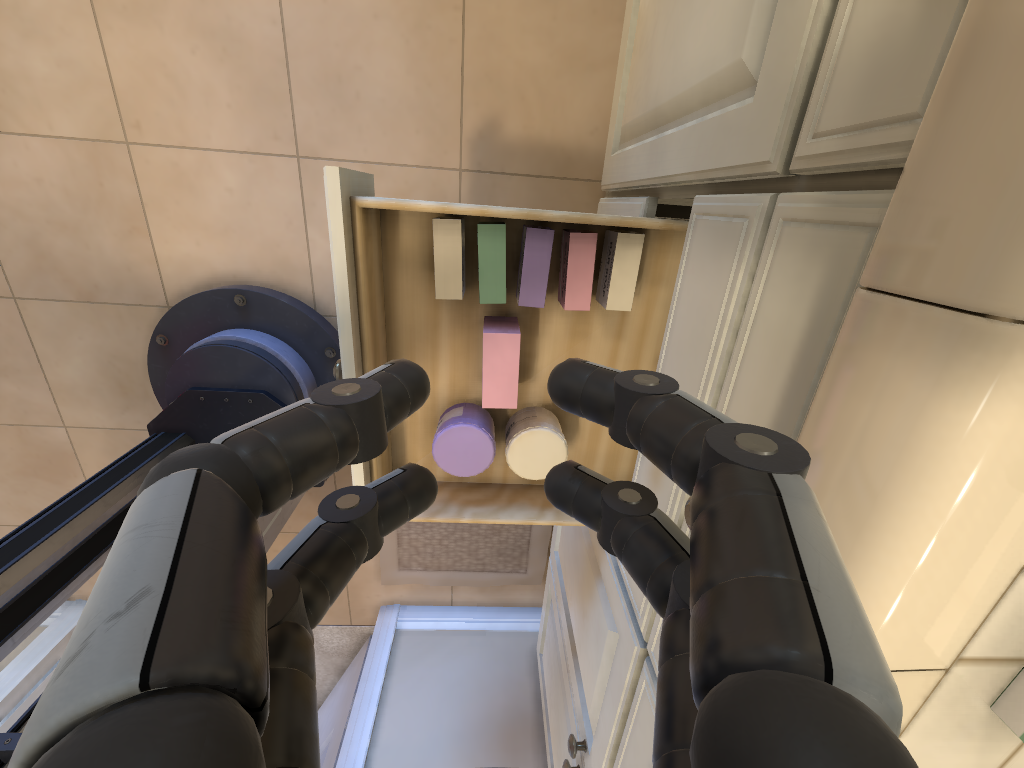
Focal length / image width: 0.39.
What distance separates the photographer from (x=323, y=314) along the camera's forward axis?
39.45 inches

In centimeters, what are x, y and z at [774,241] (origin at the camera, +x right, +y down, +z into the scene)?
(18.1, -9.8, 29.2)

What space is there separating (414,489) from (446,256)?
399 mm

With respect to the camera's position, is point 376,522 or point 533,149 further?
point 533,149

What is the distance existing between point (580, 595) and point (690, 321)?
0.584 meters

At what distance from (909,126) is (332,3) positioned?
965 mm

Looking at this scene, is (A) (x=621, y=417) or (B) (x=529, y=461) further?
(B) (x=529, y=461)

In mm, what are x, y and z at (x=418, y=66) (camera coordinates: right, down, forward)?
(-181, -615, 819)

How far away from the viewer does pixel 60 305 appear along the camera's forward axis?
96.9cm

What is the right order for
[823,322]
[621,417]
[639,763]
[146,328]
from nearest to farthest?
[621,417]
[823,322]
[639,763]
[146,328]

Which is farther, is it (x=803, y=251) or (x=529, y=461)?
(x=529, y=461)

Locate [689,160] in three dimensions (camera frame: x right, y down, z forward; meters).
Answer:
(0.178, -0.224, 0.425)

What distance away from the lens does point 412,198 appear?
2.988ft

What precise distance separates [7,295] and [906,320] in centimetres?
152.6

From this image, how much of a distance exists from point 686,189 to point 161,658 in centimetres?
54.3

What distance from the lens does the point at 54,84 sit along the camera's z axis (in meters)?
0.807

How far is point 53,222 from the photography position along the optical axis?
0.901 meters

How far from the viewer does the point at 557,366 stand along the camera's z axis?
4.87 inches

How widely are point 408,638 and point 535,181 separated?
4.380 feet

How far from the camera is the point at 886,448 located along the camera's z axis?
6.45 inches

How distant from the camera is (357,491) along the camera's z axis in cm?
12.5

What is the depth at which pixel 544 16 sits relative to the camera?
796 millimetres

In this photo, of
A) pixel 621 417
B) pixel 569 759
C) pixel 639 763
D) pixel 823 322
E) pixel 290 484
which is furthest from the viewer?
pixel 569 759
